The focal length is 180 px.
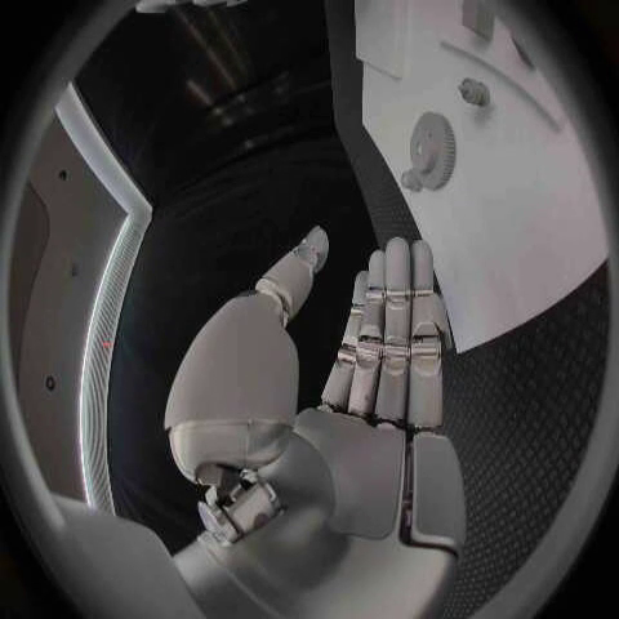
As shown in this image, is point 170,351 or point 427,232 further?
point 170,351

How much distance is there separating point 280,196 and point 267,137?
494 mm

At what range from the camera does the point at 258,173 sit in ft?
3.429

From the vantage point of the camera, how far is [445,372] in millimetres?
166

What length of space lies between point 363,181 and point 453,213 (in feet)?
1.005

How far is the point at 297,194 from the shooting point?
0.930 meters

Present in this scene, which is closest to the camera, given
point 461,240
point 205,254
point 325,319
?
point 461,240

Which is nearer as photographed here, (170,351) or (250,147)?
(170,351)

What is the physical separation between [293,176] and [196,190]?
85.6cm

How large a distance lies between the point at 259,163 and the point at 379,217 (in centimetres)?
116.8

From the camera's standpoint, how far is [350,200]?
0.871 metres

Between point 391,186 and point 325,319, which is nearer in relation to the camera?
point 391,186

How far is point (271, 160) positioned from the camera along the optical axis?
1065 mm

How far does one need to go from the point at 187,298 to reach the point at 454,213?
1076 mm

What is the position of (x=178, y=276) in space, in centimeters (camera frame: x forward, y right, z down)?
(87.9, -82.0, -16.3)

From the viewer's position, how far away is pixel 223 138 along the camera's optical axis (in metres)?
0.940

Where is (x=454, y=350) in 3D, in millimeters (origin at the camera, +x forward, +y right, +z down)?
(148, 152, 35)

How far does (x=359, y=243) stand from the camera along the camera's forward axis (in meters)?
0.796

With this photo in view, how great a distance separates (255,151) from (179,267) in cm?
87.6

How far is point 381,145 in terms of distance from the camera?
0.225 meters

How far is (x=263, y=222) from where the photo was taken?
2.956 ft

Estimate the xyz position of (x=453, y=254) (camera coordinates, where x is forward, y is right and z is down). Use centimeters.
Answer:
(13.1, 13.4, -4.2)

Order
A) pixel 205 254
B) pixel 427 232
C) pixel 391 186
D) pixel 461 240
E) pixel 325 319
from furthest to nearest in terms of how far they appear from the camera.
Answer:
pixel 205 254
pixel 325 319
pixel 391 186
pixel 427 232
pixel 461 240
